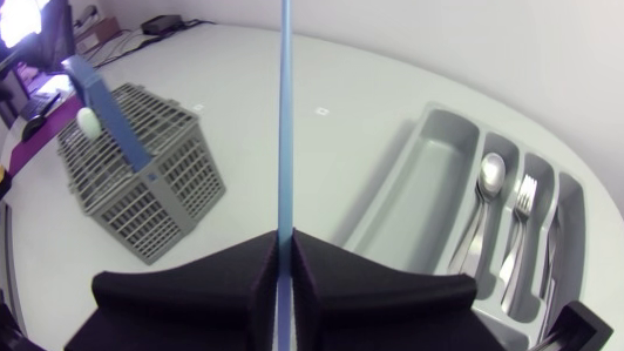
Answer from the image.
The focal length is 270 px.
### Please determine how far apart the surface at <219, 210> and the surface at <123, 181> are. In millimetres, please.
The distance is about 136 mm.

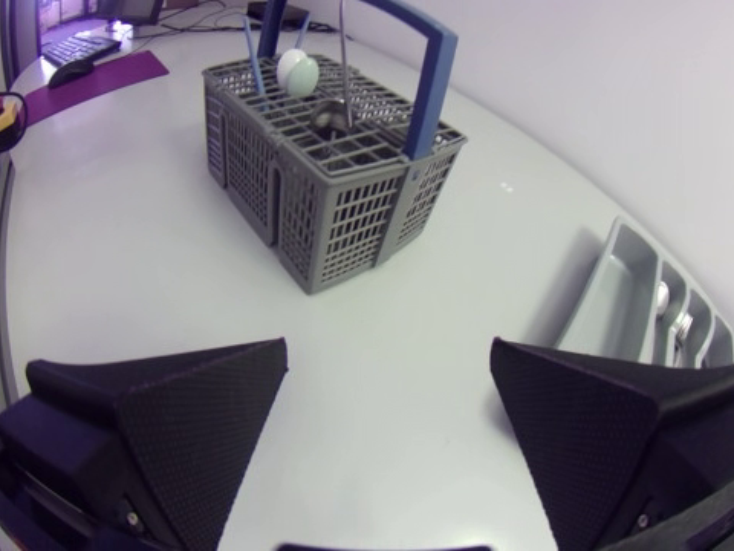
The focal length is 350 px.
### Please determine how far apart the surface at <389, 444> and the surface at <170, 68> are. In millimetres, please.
The distance is about 753 mm.

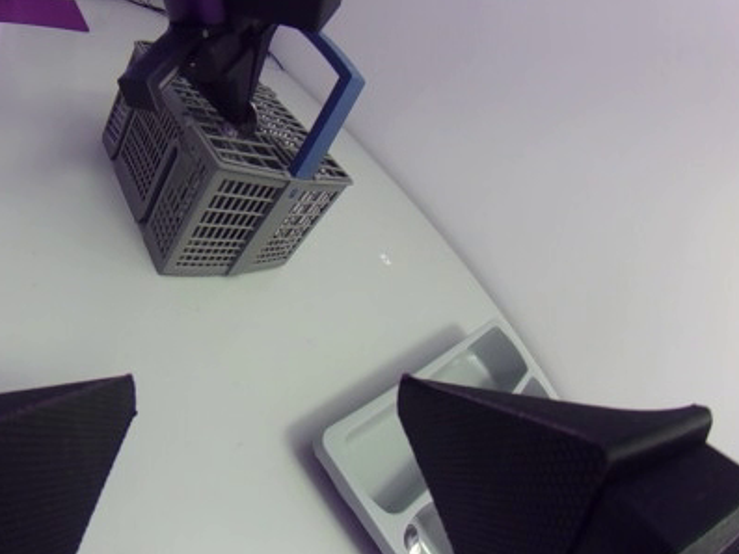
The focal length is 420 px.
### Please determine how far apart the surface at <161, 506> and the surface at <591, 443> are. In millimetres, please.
The distance is about 235 mm.

